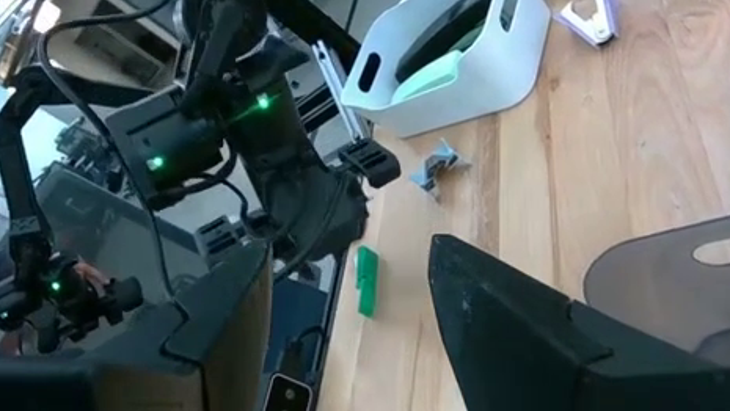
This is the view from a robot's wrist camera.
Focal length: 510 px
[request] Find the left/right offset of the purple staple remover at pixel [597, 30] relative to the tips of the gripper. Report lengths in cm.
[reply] 23.0 centimetres to the right
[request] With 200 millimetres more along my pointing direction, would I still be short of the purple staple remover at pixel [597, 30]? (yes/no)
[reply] yes
